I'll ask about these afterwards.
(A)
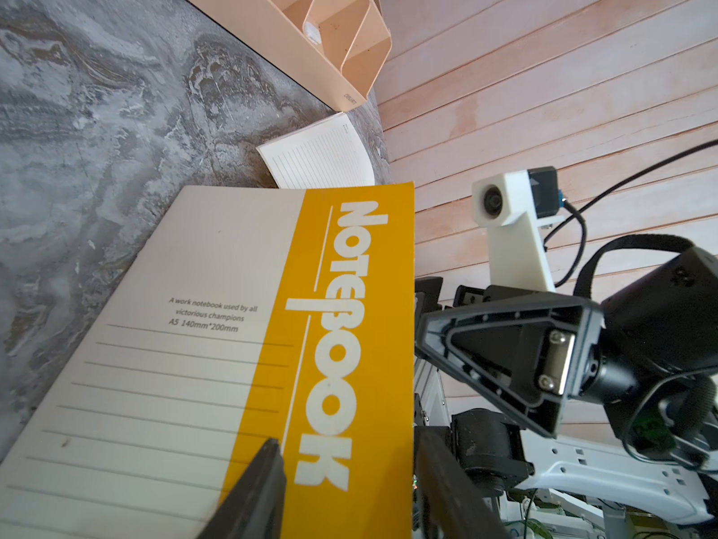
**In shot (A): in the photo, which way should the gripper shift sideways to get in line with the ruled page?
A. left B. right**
A

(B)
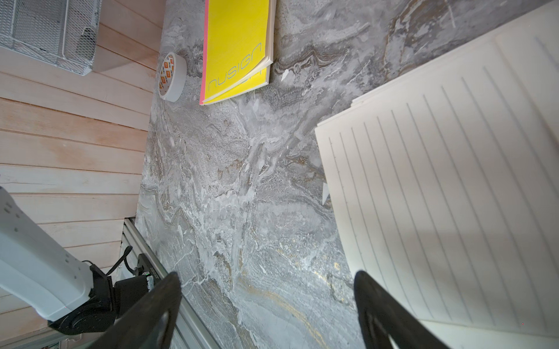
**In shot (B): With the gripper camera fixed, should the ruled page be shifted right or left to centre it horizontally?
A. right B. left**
B

